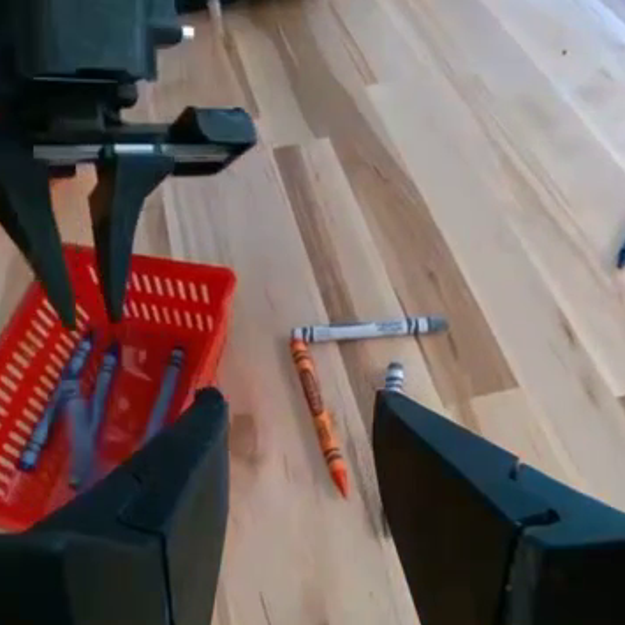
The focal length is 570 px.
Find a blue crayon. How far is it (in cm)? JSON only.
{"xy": [66, 389], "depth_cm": 33.4}
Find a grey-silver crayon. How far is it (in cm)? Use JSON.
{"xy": [171, 370], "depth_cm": 33.3}
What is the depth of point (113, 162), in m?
0.256
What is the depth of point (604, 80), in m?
0.433
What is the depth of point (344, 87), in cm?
46.5
